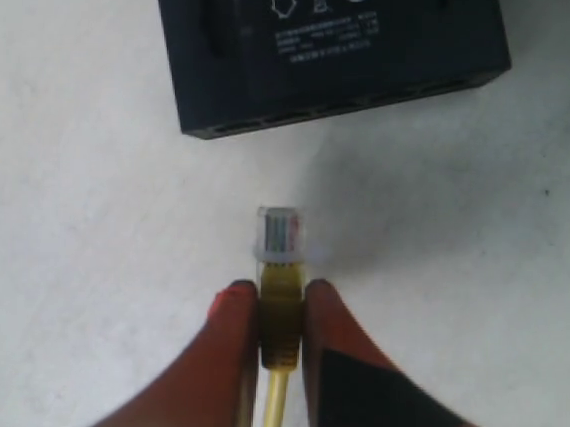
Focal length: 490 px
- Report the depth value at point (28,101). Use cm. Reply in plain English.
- The range from the camera to point (28,101) is 15.1 centimeters.
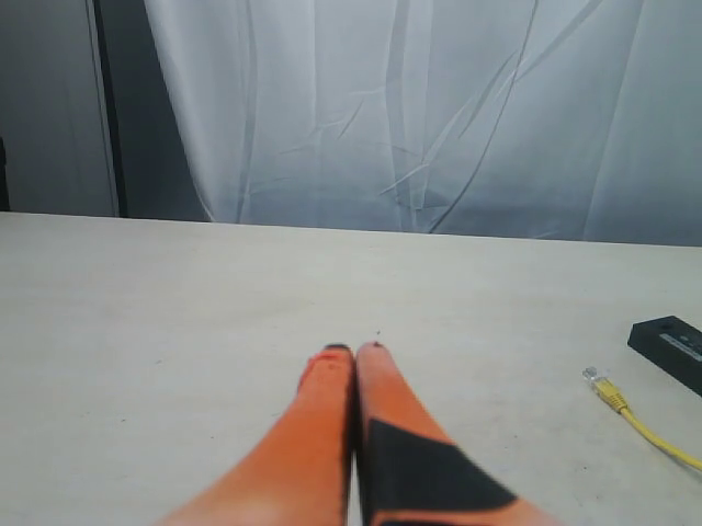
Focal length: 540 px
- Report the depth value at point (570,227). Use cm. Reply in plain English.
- The range from the camera to point (570,227) is 81.4 centimeters.
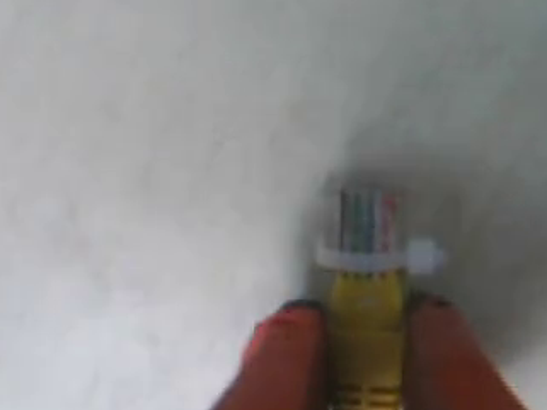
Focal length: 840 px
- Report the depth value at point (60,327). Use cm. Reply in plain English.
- The range from the camera to point (60,327) is 13.3 centimeters.
